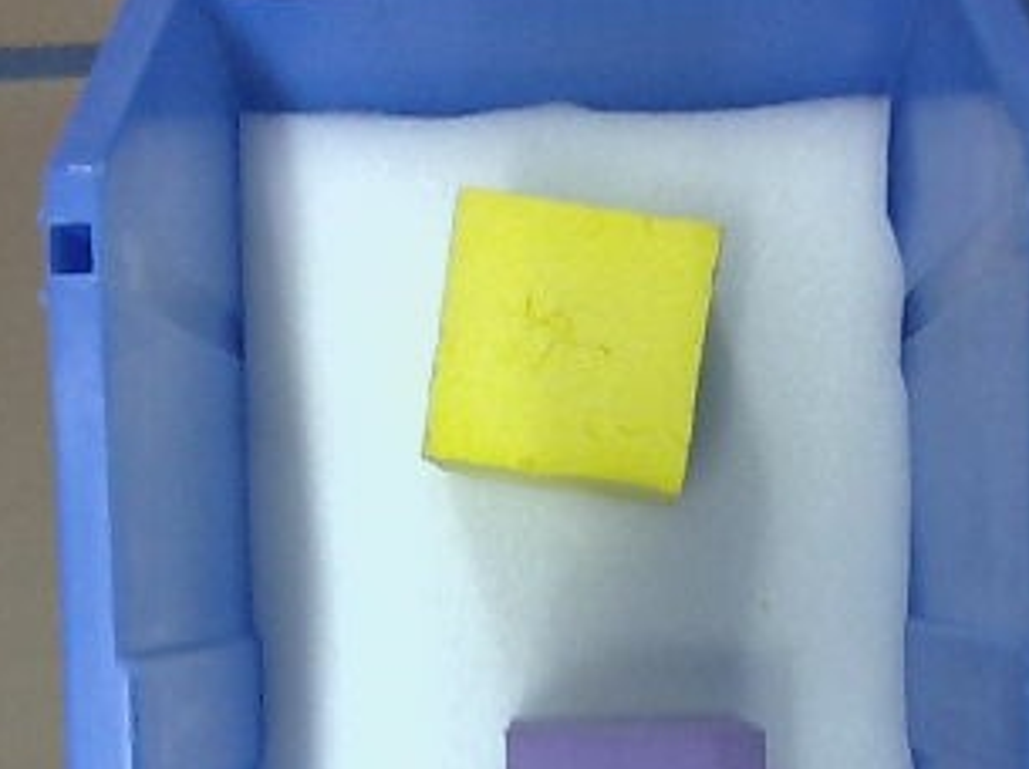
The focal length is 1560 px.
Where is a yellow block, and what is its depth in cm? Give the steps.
Position in the image: (578, 308)
Edges: (550, 477), (590, 207)
Size in pixels = √((590 - 550)² + (477 - 207)²) = 273 px
Actual size ≈ 6.1 cm
Distance from the camera = focal length × actual size / size in pixels = 1560 × 6.1 / 273 = 34.9 cm
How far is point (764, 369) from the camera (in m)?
0.400
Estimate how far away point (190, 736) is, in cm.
34.2
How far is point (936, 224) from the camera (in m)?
0.363
